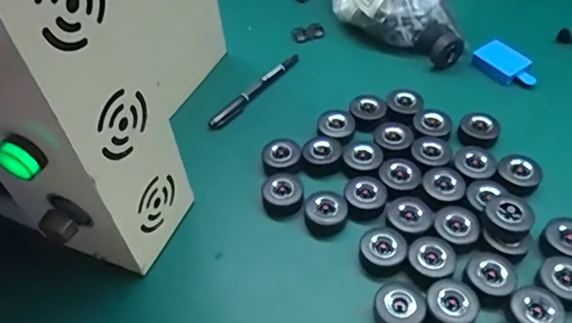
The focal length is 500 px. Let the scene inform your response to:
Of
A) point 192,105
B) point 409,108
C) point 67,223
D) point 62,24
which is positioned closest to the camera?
point 62,24

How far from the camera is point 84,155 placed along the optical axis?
0.993ft

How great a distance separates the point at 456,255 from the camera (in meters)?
0.399

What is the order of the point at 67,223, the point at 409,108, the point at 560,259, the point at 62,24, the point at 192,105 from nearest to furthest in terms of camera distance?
the point at 62,24 → the point at 67,223 → the point at 560,259 → the point at 409,108 → the point at 192,105

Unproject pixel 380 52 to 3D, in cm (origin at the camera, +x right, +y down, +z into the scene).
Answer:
(11.3, -13.0, 59.7)

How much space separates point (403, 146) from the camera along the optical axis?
47.2 centimetres

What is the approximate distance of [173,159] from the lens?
15.93 inches

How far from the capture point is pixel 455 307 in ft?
1.219

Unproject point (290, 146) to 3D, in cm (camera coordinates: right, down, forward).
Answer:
(0.4, -1.5, 47.5)

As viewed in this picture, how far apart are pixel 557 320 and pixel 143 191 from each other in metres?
0.315

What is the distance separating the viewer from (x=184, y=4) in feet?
1.629

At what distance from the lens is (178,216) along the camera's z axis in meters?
0.435

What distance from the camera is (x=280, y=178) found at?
0.454 m

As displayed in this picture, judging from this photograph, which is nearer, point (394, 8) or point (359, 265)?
point (359, 265)

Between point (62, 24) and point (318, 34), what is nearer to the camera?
point (62, 24)

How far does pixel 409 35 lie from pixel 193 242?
337mm

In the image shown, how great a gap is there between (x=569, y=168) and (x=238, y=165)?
0.337 m

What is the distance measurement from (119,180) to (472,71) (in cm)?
41.0

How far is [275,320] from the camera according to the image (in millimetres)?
395

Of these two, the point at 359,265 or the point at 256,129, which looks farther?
the point at 256,129

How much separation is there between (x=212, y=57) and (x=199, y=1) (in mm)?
66

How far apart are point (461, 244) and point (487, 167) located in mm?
87

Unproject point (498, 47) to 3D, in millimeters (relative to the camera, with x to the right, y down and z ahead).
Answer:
(234, -126, 549)
